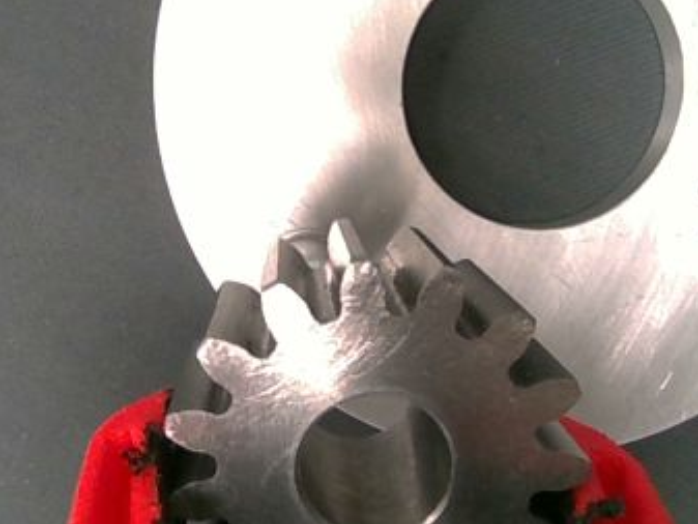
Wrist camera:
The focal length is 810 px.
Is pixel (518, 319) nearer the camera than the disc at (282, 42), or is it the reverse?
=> pixel (518, 319)
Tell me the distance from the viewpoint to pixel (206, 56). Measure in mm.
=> 133
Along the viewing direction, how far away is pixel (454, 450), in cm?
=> 7.9
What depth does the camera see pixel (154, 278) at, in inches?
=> 5.7
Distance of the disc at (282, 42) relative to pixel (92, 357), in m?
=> 0.067
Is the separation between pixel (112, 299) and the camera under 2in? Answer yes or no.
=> no
